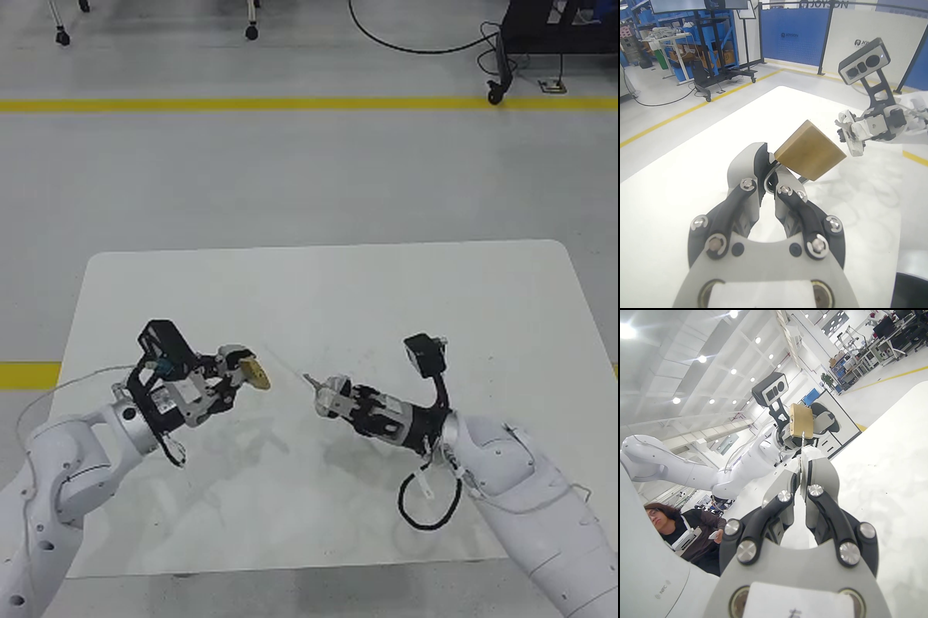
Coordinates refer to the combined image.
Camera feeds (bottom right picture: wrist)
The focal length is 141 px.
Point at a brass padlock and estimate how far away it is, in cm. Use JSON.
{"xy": [803, 419], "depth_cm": 25.4}
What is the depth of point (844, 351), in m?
5.464
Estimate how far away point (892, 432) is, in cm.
40.4
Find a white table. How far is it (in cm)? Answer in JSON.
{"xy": [911, 456], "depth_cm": 29.5}
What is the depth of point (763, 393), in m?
0.261
